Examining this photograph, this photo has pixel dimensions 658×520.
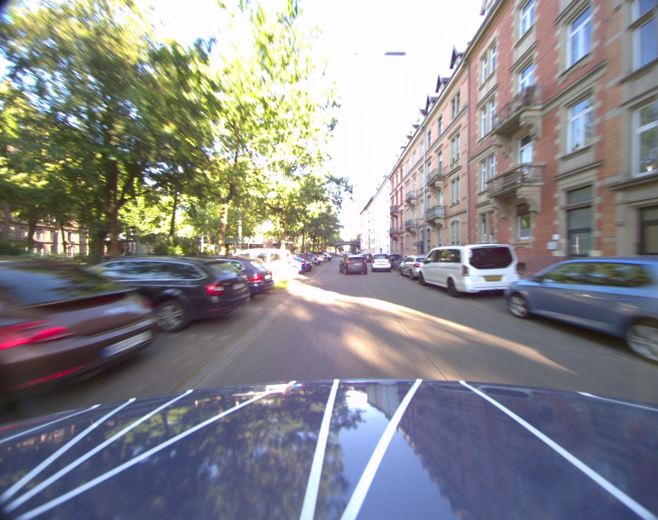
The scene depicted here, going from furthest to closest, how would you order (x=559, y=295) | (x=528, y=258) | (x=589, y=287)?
1. (x=528, y=258)
2. (x=559, y=295)
3. (x=589, y=287)

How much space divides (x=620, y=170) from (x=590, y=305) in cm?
801

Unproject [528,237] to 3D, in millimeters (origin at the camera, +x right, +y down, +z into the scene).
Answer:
(10682, -1189, 12696)

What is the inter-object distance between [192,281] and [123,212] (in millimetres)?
13627

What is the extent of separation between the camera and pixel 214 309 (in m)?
4.88

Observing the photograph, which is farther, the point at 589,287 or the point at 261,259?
the point at 261,259

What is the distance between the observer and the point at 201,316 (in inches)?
189

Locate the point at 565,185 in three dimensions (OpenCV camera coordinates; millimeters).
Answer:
(10236, -3232, 10156)

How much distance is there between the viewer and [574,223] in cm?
1039

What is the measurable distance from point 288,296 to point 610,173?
1268 cm

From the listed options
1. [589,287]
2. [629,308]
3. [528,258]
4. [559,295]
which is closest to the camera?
[629,308]

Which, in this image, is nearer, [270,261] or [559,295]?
[559,295]

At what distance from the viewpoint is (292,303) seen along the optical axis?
8738mm

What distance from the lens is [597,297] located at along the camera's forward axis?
12.8 ft

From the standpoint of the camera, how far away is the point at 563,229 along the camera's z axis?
10394mm

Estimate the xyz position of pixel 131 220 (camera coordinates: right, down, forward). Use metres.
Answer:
(-24.82, -5.02, 31.50)

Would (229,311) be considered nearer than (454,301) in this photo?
Yes

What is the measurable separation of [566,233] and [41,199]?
2698cm

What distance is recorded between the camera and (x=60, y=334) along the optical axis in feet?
8.39

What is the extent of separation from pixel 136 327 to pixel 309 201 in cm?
2206

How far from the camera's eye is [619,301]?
3544 mm

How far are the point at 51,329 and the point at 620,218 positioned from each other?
556 inches

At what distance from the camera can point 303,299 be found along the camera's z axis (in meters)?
9.39
